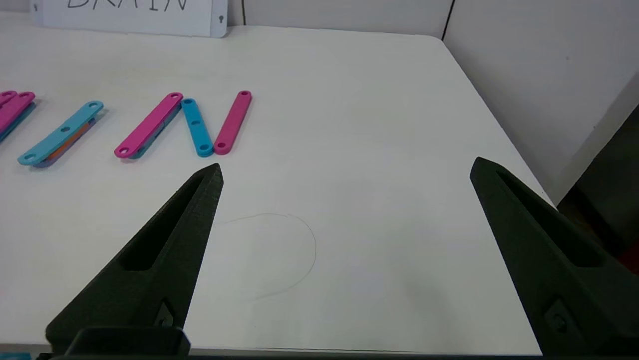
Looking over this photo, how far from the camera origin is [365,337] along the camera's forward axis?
0.709ft

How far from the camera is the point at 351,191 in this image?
0.32 m

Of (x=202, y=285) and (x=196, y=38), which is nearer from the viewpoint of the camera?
(x=202, y=285)

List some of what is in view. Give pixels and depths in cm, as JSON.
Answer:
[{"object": "white card", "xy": [129, 15], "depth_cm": 57.6}]

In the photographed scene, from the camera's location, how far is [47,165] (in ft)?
1.06

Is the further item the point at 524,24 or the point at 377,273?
the point at 524,24

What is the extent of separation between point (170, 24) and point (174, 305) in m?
0.63

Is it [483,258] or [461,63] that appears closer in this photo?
[483,258]

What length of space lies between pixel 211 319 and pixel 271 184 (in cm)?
13.7

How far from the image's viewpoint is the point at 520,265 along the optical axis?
0.10m

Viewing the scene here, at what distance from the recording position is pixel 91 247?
10.11 inches

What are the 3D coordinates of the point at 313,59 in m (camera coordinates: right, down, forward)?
(-0.015, -0.207, 0.539)

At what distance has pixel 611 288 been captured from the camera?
0.236 feet

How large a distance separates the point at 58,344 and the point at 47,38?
690 millimetres

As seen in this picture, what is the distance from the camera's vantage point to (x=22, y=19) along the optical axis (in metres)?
0.60

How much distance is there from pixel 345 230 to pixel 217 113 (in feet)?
0.77

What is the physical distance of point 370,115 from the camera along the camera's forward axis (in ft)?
1.38

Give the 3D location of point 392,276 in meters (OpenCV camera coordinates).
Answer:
(0.055, 0.071, 0.251)
